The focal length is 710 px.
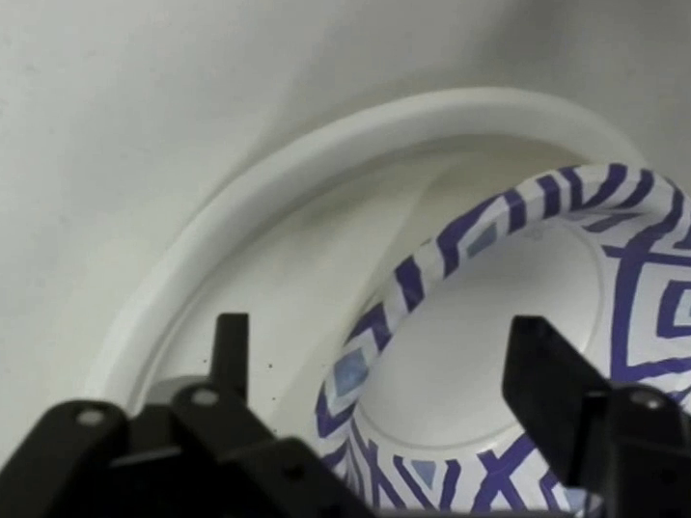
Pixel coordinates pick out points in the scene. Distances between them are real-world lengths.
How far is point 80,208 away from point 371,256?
0.09m

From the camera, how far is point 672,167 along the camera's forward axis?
0.28 metres

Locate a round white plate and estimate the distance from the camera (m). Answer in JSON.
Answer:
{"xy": [483, 348], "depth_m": 0.277}

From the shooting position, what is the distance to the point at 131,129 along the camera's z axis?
0.569 ft

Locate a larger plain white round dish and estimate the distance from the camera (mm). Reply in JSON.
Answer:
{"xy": [319, 157], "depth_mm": 202}

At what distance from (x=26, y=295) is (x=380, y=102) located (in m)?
0.11

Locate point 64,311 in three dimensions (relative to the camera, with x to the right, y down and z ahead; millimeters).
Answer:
(-78, 14, 187)

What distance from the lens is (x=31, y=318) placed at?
7.22 inches

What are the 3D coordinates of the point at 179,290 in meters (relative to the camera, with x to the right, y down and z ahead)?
(-0.048, 0.009, 0.199)

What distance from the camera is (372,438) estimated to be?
10.47 inches

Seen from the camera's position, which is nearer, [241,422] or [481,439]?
[241,422]

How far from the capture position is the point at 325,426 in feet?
0.66

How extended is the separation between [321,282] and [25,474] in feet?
0.44

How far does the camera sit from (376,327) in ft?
0.64

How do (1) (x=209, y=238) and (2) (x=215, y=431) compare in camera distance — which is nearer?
(2) (x=215, y=431)

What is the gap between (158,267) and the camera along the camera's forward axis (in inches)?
7.65

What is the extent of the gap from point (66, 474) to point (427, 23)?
154mm

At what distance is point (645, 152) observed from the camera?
26.7cm

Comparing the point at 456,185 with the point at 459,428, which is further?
the point at 459,428
